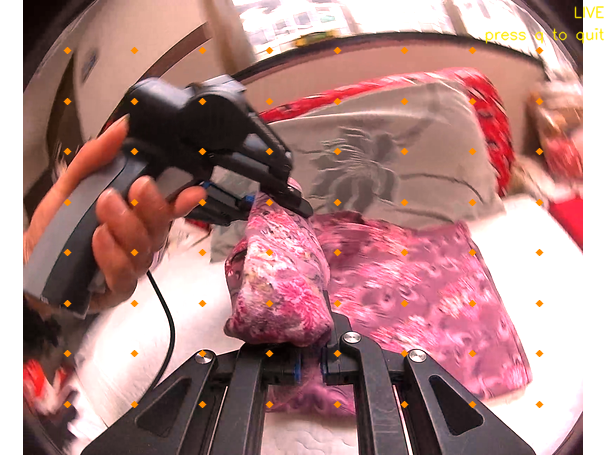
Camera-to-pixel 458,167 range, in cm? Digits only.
28.7
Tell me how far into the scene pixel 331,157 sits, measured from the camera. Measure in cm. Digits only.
35.5
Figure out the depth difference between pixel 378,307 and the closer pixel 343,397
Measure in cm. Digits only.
7.0
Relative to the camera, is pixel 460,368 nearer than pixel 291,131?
yes
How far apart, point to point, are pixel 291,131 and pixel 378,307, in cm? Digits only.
33.7
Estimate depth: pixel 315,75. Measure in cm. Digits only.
53.2
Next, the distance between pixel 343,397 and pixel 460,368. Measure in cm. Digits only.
11.6
